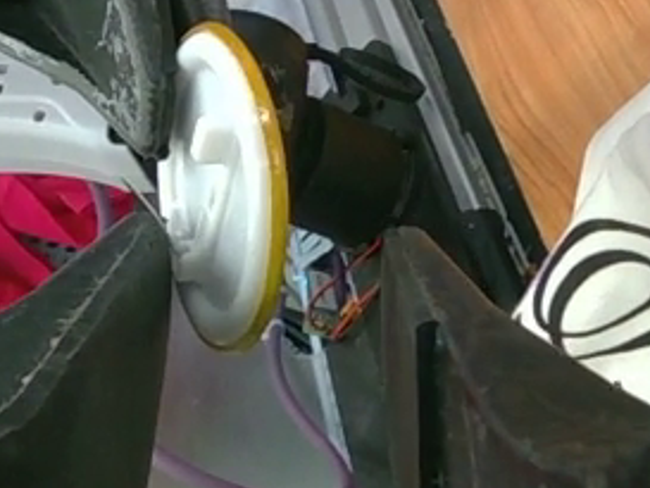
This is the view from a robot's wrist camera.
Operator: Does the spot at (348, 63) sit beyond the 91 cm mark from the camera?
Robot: no
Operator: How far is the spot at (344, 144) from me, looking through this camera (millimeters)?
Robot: roughly 480 mm
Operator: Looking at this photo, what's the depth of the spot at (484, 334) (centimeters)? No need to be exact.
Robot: roughly 10 cm
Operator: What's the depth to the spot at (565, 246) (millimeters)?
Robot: roughly 246 mm
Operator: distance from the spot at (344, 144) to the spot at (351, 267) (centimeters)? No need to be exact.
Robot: roughly 8 cm
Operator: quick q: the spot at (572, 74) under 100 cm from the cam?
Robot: yes
